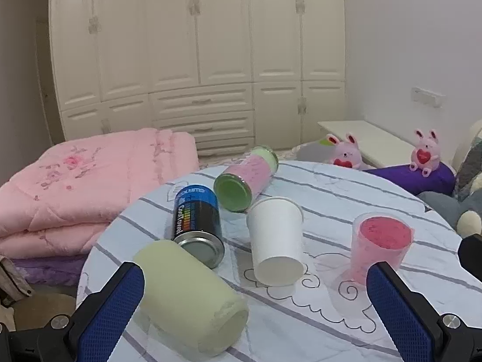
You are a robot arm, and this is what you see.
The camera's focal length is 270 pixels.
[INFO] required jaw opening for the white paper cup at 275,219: 55 millimeters.
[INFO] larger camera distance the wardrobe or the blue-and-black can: The wardrobe.
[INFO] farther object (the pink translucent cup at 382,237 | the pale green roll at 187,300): The pink translucent cup.
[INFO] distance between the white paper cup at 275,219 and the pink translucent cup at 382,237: 125 millimeters.
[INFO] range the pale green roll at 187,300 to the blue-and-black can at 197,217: 125 millimeters.
